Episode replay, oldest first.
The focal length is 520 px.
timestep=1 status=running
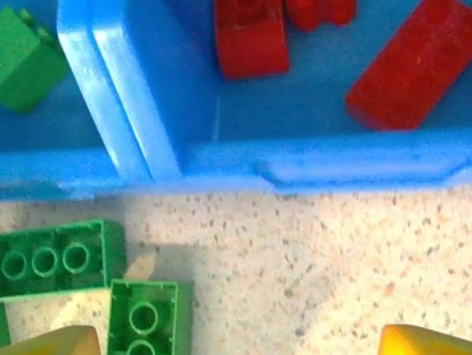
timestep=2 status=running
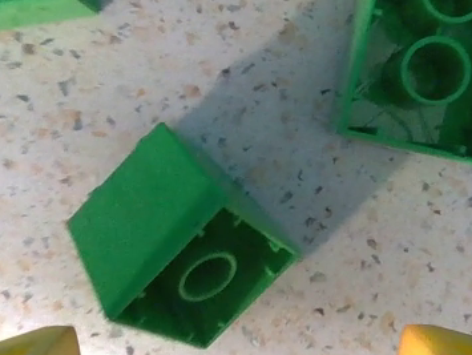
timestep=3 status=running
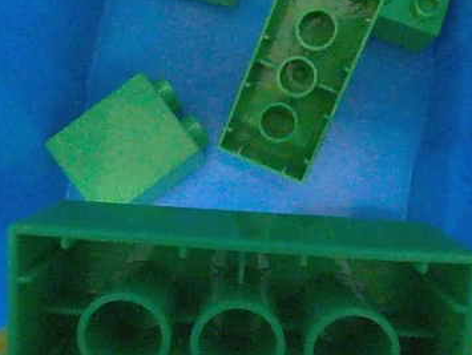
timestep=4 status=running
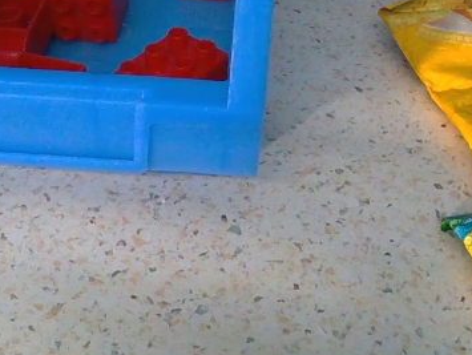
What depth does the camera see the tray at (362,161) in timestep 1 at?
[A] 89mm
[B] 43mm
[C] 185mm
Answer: C
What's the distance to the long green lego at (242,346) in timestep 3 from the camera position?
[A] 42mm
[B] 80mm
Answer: B
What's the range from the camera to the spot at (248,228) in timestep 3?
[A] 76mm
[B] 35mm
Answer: A
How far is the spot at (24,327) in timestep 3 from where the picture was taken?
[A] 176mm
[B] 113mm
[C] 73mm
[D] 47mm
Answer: C
